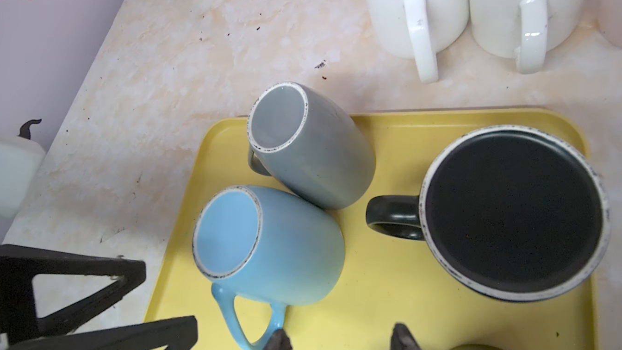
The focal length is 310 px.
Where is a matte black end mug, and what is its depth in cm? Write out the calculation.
Pixel: (509, 212)
Edge pixels: (456, 278), (544, 132)
Span in the image = √((544 - 456)² + (278 - 132)²) = 170 px
Real span ≈ 8.0 cm
Depth = focal length × real span / span in the image = 310 × 8.0 / 170 = 14.6 cm
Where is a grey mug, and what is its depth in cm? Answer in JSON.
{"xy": [308, 146], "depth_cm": 21.6}
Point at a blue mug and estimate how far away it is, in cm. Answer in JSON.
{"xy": [268, 243], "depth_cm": 19.9}
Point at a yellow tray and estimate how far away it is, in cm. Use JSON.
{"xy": [394, 285], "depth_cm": 24.9}
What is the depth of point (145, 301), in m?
0.353
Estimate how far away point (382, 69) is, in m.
0.331
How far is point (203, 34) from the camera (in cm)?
49.4
